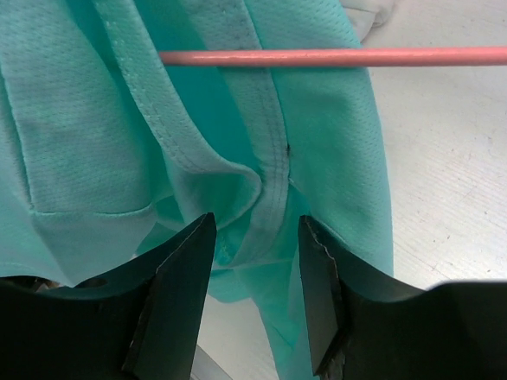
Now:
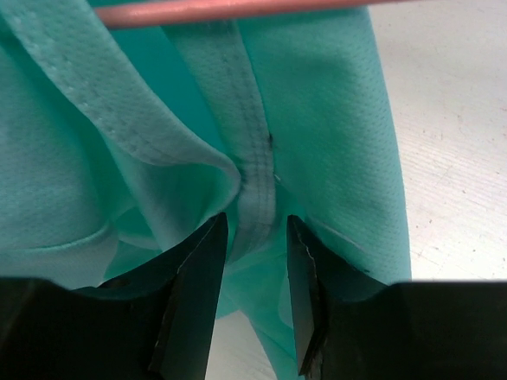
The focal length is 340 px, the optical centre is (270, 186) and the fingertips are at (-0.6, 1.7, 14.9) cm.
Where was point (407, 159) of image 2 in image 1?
[433, 175]
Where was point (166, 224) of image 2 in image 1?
[195, 214]
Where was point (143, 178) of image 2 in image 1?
[180, 176]
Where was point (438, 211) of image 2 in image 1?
[457, 228]
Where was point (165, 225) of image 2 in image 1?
[194, 214]
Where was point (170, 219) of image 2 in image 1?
[198, 211]
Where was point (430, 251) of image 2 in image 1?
[444, 266]
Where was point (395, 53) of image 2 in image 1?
[433, 71]
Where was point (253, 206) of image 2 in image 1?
[267, 205]
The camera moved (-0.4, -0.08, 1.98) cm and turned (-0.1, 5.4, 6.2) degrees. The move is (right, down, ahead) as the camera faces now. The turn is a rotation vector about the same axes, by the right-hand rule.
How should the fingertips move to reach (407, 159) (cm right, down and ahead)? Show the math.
Same point in image 1: (433, 175)
Lens distortion: small
Corrected for the turn = (433, 175) rotated by (0.1, -5.4, -6.2) degrees = (393, 160)
Shift in x = 393 - 407 = -14 px
Pixels from centre = 393 - 270 = 123 px
Depth = (focal length × move right - pixels from centre × move ahead) / shift = (340 × (-0.4) - 123 × 1.98) / (-14) = (-136 - 243.54) / (-14) = -379.54 / (-14) = 27.1 cm
Right of the camera = (x - centre x) × depth / focal length = (407 - 270) × 27.1 / 340 = 10.9 cm
Down from the camera = (y - centre y) × depth / focal length = (159 - 186) × 27.1 / 340 = -2.2 cm
Offset = (right, down, depth) - fingertips = (10.9, -2.2, 27.1) - (-0.6, 1.7, 14.9) = (11.5, -3.9, 12.2) cm
Between the fingers? no
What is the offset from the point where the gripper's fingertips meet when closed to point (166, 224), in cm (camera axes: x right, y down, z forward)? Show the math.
Same point in image 1: (195, 214)
Lens distortion: small
Corrected for the turn = (195, 214) rotated by (0.1, -5.4, -6.2) degrees = (164, 224)
Shift in x = 164 - 166 = -2 px, too small to triangulate
Depth ≈ 15.6 cm
Right of the camera = (x - centre x) × depth / focal length = (166 - 270) × 15.6 / 340 = -4.8 cm
Down from the camera = (y - centre y) × depth / focal length = (224 - 186) × 15.6 / 340 = 1.7 cm
Offset = (right, down, depth) - fingertips = (-4.8, 1.7, 15.6) - (-0.6, 1.7, 14.9) = (-4.2, 0.0, 0.7) cm
Between the fingers? maybe
